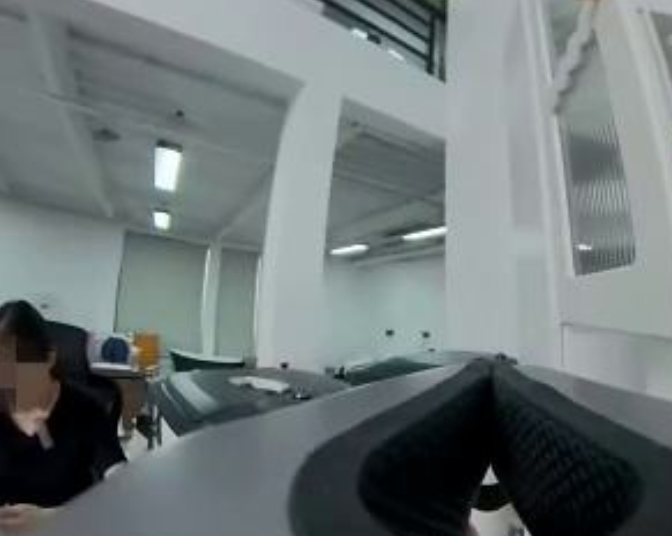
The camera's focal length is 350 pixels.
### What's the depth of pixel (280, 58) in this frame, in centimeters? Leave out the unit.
164.3

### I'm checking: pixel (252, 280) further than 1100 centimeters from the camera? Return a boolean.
False

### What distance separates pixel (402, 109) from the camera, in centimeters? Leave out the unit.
198.7

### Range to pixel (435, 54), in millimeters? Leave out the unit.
2371

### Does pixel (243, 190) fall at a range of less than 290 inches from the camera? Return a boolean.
True

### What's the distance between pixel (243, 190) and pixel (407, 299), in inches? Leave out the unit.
133.0

